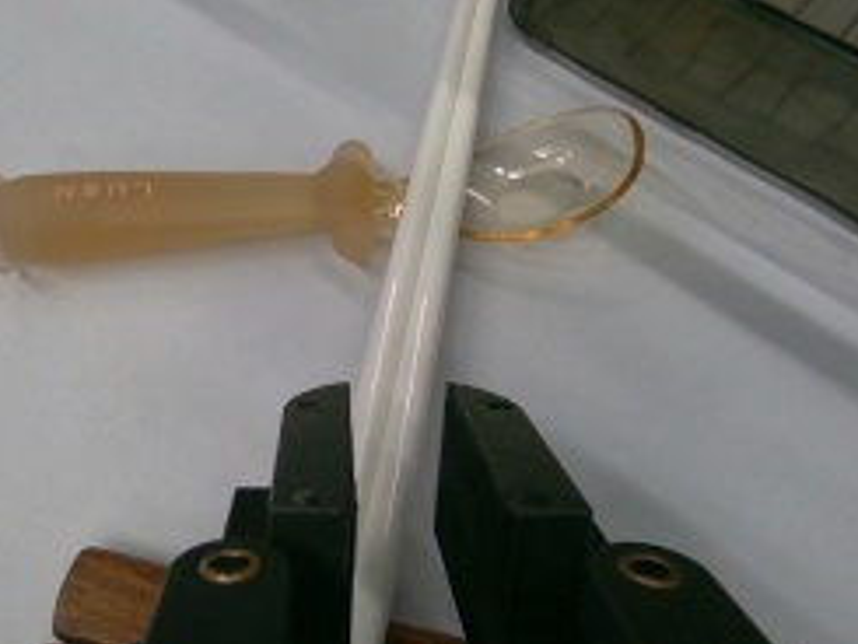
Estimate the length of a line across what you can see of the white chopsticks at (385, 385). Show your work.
Physical size ≈ 1.1 cm
Edges: (359, 381), (428, 393)
Apparent size = √((428 - 359)² + (393 - 381)²) = 70 px
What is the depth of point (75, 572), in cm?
12.6
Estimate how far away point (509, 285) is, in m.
0.15
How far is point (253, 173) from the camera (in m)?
0.15
